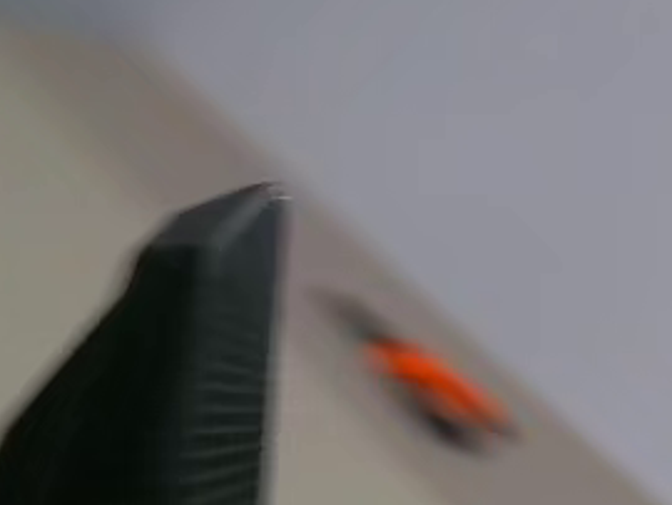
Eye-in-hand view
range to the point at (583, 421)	27 inches
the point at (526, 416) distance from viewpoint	27 inches
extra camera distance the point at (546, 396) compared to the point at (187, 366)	25 inches
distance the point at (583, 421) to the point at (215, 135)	15 inches
